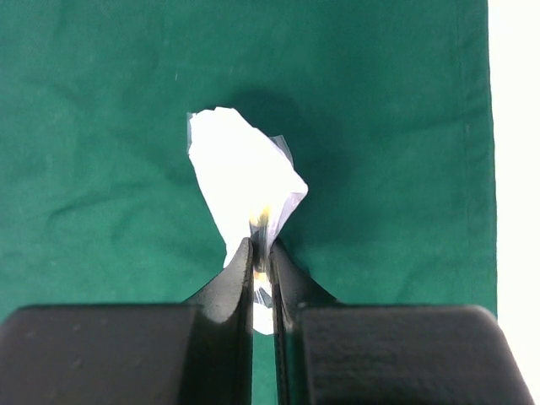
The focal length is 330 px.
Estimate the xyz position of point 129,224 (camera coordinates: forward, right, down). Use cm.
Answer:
(16.7, -7.0, 1.2)

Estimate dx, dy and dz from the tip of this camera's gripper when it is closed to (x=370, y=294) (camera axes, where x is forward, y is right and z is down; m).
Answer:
(0.005, 0.051, 0.024)

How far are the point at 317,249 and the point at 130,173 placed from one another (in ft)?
0.307

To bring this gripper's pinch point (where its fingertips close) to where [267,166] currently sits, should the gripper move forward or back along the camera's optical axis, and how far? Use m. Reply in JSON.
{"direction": "back", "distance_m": 0.024}

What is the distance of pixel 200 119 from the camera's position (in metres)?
0.128

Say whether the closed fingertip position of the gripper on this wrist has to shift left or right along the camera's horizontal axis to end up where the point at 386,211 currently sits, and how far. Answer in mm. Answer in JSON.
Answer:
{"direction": "right", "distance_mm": 50}

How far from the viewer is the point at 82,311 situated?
0.034 metres

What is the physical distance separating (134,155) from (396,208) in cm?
11.6

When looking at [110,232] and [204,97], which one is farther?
[110,232]

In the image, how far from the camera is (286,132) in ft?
0.416

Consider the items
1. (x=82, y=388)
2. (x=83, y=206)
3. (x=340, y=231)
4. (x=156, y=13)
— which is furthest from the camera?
(x=83, y=206)

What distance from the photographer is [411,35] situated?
0.339 feet

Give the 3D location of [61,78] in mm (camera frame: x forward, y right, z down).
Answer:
(137, -87, -52)

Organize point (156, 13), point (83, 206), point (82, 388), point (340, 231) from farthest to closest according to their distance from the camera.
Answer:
point (83, 206)
point (340, 231)
point (156, 13)
point (82, 388)

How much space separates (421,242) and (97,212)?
156mm

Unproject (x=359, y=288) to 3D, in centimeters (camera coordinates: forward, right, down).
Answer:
(15.4, 4.4, 4.1)

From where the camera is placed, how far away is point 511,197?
0.120 metres

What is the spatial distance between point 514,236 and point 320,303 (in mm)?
98

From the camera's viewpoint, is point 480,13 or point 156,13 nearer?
point 480,13

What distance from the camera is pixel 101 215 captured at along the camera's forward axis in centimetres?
16.8

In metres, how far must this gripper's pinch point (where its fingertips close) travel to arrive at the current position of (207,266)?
0.037

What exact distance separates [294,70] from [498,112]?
0.229 ft

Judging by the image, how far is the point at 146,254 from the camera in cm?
17.4

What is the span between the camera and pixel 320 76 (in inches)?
4.52

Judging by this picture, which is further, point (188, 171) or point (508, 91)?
point (188, 171)

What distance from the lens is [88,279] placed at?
0.640ft

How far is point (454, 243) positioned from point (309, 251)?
0.198 feet
